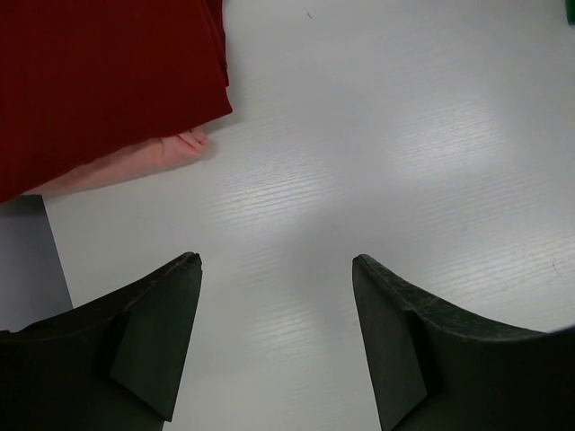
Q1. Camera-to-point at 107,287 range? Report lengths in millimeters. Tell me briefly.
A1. 322 mm.

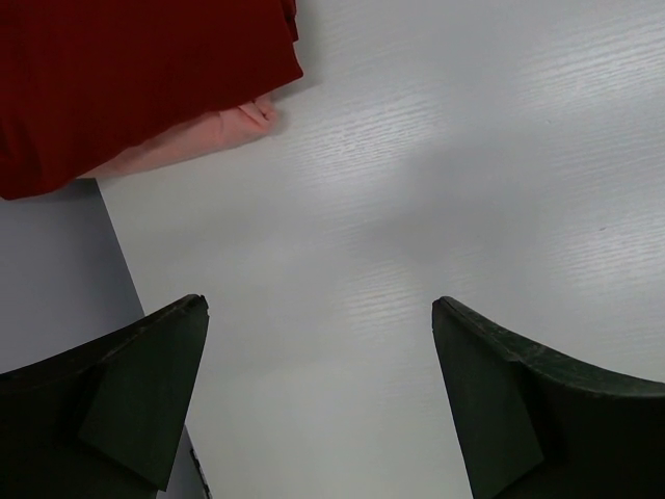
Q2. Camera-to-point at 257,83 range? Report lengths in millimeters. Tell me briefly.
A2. 251 mm.

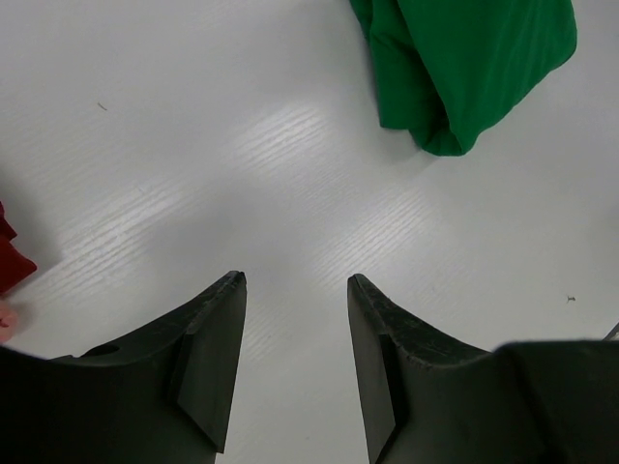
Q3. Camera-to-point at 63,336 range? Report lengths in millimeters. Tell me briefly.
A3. 244 mm.

